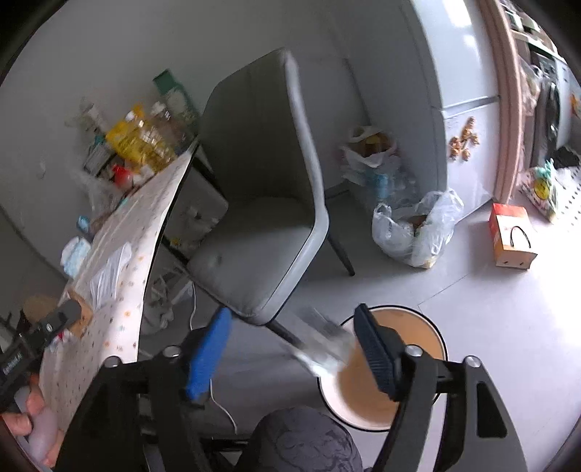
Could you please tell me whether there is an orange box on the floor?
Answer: Yes, there is an orange box on the floor at the right.
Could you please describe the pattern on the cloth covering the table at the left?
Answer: Small reddish motifs on white
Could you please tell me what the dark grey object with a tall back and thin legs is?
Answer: A chair
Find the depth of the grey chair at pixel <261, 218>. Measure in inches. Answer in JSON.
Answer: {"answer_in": 27.7}
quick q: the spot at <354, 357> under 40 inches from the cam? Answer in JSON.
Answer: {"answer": true}
